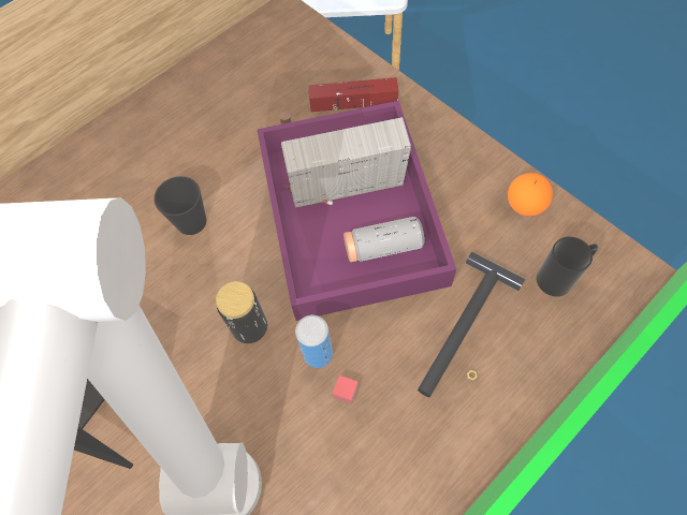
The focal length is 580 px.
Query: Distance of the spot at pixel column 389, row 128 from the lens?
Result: 106.5 cm
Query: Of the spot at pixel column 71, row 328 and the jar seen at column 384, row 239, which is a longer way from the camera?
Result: the jar seen at column 384, row 239
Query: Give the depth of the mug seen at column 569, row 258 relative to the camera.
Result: 107.5 cm
